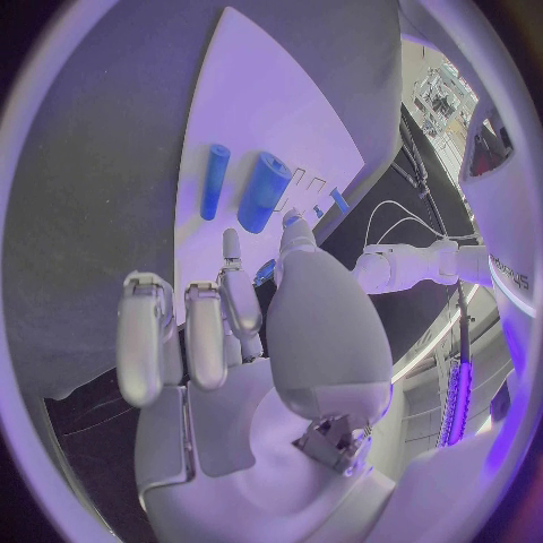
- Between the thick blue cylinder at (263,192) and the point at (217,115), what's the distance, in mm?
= 63
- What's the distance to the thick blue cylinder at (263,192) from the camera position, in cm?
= 12.7
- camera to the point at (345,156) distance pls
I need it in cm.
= 21.5
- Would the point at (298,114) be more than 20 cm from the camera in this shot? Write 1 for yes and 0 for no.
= 0
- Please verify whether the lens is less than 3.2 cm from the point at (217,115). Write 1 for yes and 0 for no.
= 0
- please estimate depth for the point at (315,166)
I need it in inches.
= 7.4
